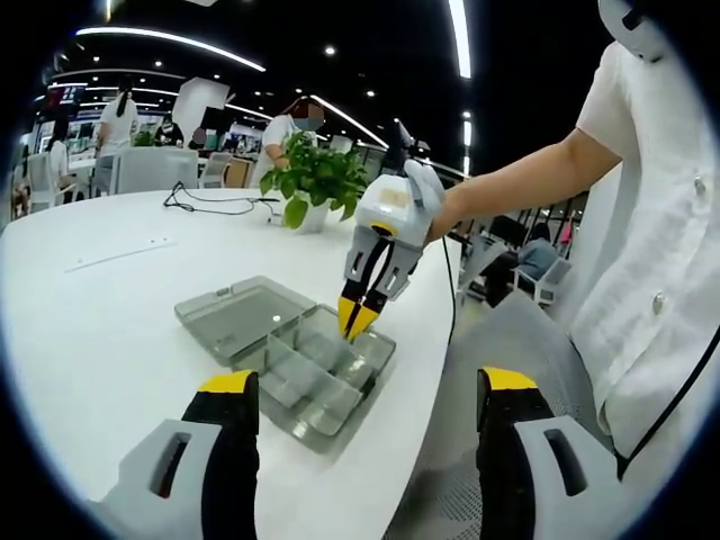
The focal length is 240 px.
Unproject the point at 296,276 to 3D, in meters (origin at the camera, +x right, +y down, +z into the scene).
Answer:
(-0.135, 0.014, 0.457)

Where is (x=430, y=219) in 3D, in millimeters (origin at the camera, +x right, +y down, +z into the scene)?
(64, -48, 222)

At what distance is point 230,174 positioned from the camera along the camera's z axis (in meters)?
3.92

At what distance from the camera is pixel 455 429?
214 millimetres

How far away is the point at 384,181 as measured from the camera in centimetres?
21.1

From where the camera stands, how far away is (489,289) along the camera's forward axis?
8.889 feet

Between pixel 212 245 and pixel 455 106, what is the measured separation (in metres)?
4.41

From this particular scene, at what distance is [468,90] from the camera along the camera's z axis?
265.7 centimetres

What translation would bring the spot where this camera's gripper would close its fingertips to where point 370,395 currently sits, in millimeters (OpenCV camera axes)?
(3, 88, 133)

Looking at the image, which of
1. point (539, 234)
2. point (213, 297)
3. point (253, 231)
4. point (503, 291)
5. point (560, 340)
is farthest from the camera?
point (503, 291)

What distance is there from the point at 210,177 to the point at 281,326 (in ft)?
9.37

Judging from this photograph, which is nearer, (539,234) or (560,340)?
(560,340)

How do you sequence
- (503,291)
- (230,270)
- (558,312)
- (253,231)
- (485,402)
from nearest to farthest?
(485,402) < (230,270) < (253,231) < (558,312) < (503,291)

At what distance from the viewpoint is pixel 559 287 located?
74.30 inches

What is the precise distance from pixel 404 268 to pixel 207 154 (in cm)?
386.9

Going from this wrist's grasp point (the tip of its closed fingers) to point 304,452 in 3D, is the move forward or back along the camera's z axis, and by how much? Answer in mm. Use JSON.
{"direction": "forward", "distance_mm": 42}

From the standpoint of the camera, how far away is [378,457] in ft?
0.57

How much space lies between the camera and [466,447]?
0.586 ft

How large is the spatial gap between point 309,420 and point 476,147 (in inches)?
216.52

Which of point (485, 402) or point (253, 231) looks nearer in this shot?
point (485, 402)

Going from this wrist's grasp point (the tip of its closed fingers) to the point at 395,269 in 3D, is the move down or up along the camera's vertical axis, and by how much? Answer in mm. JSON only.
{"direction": "up", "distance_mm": 58}

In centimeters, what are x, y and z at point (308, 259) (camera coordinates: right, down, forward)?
(-13.4, -2.4, 55.6)

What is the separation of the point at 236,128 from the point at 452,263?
5.60 meters

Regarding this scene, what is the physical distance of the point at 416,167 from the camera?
199 millimetres

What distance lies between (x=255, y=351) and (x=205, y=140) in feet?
13.13

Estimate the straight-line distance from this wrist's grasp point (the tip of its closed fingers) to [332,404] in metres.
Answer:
0.14

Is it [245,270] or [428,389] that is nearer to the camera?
[428,389]
